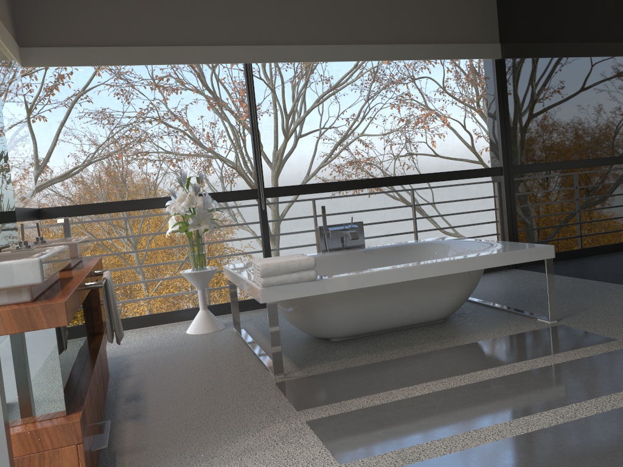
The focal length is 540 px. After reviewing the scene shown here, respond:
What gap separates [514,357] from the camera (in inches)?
115

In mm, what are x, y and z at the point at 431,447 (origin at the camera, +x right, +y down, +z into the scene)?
(444, 815, 2005)

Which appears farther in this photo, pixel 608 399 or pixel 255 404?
pixel 255 404

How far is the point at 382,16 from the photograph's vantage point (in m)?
5.12

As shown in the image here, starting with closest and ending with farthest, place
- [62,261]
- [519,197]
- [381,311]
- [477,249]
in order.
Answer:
1. [62,261]
2. [381,311]
3. [477,249]
4. [519,197]

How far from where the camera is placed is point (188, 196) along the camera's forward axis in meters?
4.09

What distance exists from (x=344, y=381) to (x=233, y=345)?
1159 mm

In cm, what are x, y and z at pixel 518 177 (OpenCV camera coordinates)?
(210, -52, 547)

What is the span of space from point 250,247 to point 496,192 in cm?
526

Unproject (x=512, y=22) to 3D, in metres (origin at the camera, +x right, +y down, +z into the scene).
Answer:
(1.98, -2.02, 5.31)

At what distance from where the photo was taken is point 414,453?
197 centimetres

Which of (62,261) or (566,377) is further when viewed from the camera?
(566,377)

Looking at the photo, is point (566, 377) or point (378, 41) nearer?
point (566, 377)

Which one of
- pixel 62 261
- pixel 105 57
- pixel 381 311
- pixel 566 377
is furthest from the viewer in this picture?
pixel 105 57

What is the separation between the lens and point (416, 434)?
2120mm

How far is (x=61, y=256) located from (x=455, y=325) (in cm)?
254

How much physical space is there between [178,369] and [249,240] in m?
3.15

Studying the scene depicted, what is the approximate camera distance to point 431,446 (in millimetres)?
2015

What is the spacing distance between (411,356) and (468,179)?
15.6 ft

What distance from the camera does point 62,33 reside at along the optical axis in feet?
14.0

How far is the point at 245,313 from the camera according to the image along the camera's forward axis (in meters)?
4.74

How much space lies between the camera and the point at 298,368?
308 cm

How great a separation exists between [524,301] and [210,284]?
3295 cm
